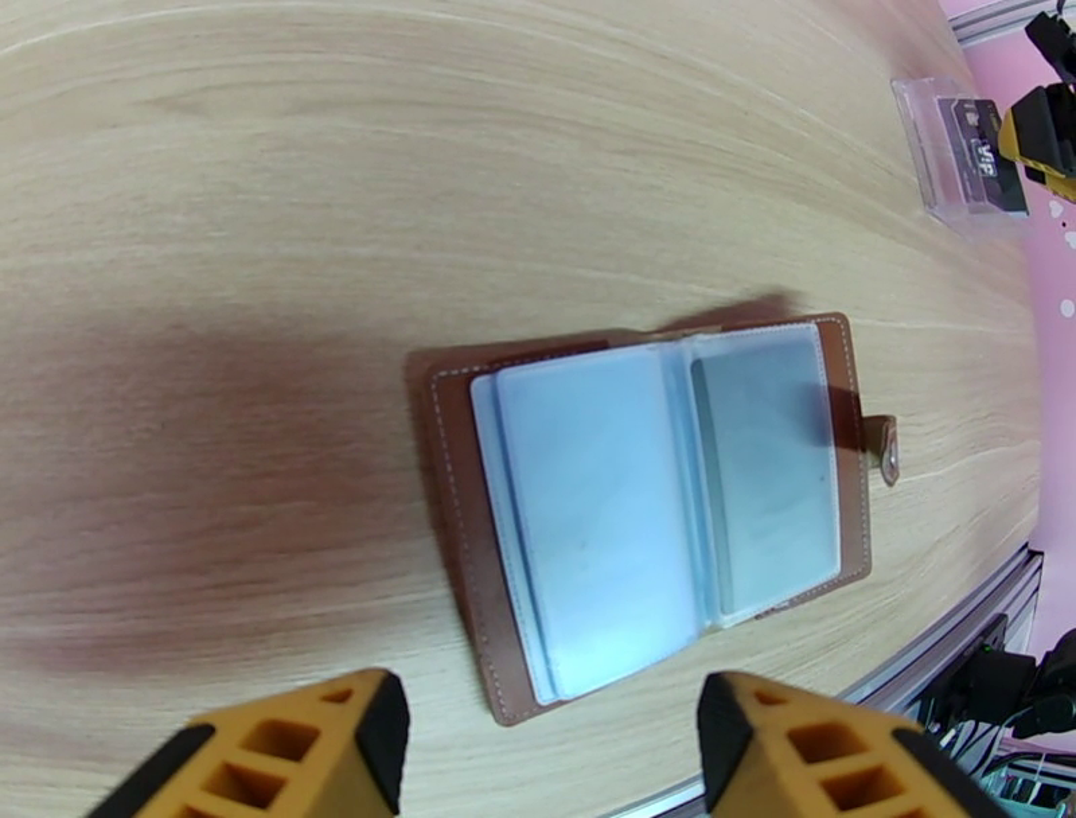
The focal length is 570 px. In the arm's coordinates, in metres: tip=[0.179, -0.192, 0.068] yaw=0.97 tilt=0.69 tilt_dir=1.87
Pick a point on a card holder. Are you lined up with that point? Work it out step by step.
Card holder: pixel (521, 615)
Where the gripper would land if it went straight down: (446, 606)
Gap right in the picture ~ 0.018 m
Gap up in the picture ~ -0.003 m
Picture right, in the arm's axes = (cos(yaw), sin(yaw)) = (cos(0.97), sin(0.97)) = (0.565, 0.825)
Picture up, in the arm's axes = (-sin(yaw), cos(yaw)) = (-0.825, 0.565)
Move = gap right * picture right + gap up * picture up = 0.018 * (0.565, 0.825) + (-0.003) * (-0.825, 0.565) = (0.013, 0.013) m
Goal = tip + move = (0.179, -0.192) + (0.013, 0.013) = (0.192, -0.179) m
Distance to move = sqrt(0.013**2 + 0.013**2) = 0.018 m
Lined up (within 0.02 m)? 0.018 < 0.02, so yes
